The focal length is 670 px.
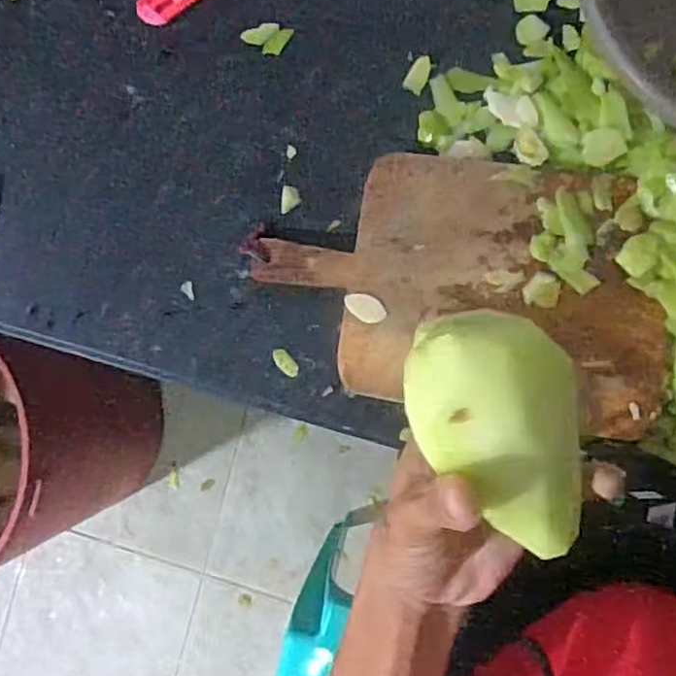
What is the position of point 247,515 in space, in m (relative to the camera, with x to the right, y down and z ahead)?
(-0.190, 0.373, 1.418)

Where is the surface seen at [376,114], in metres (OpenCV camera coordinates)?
(0.039, -0.225, 0.669)

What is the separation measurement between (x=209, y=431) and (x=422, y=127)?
0.924 metres

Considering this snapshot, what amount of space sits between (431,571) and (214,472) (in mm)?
1152

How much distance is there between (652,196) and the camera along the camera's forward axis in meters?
0.591

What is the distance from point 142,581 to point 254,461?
35.9 centimetres

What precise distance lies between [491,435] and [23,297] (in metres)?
0.602

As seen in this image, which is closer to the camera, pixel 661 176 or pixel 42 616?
pixel 661 176

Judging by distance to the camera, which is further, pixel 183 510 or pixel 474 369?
pixel 183 510

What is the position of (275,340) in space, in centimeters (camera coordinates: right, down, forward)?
(-6.2, 0.2, 66.8)

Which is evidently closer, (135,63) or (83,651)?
(135,63)

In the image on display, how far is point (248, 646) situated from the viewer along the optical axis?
1.439 metres

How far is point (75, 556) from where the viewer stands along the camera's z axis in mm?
1434

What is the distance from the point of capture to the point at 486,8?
2.154 ft

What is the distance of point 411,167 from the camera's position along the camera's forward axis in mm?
631

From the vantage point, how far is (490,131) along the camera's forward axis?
647 mm

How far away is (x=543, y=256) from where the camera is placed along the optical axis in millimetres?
609

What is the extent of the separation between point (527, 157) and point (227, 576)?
1118 millimetres

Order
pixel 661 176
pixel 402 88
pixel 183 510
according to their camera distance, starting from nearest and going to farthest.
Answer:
pixel 661 176
pixel 402 88
pixel 183 510

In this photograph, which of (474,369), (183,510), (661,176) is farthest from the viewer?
(183,510)

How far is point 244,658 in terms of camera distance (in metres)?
1.441

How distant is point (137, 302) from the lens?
695 mm

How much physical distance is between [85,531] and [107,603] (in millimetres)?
168
